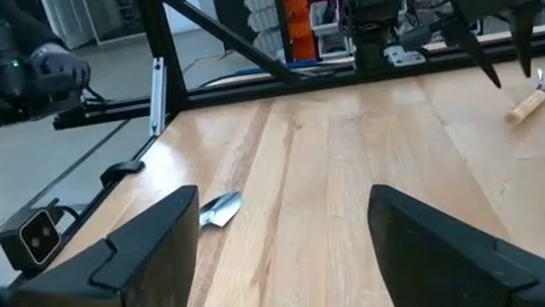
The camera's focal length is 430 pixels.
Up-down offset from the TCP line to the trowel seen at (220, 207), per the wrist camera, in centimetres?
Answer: Jog 18.4 cm down.
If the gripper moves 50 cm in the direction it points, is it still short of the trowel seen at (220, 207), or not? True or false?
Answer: false
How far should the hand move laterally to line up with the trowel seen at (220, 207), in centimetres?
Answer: 3.3 cm to the left or so.
